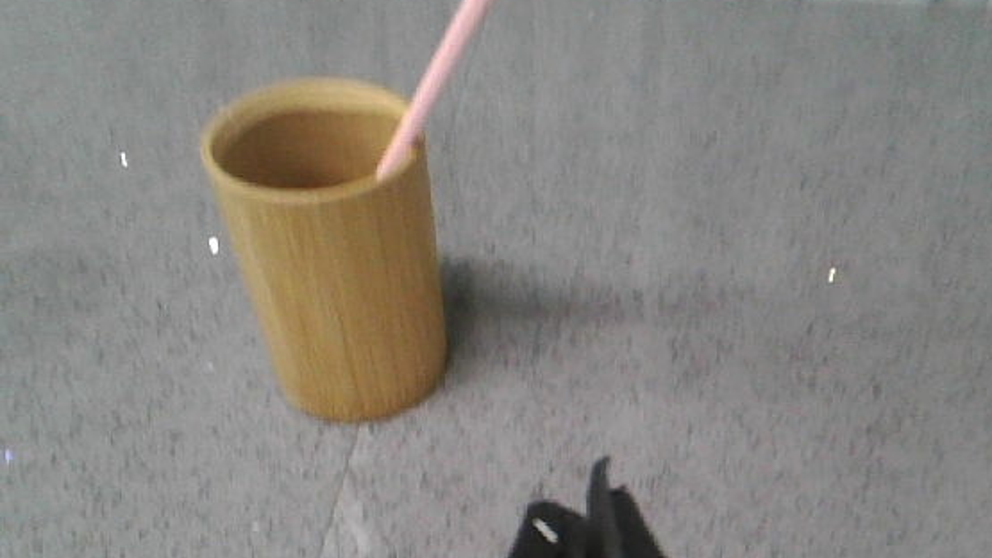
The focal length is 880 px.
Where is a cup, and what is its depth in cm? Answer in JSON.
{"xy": [335, 247], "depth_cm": 32.4}
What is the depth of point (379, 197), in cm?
31.9
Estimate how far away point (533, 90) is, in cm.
60.1
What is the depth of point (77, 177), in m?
0.528
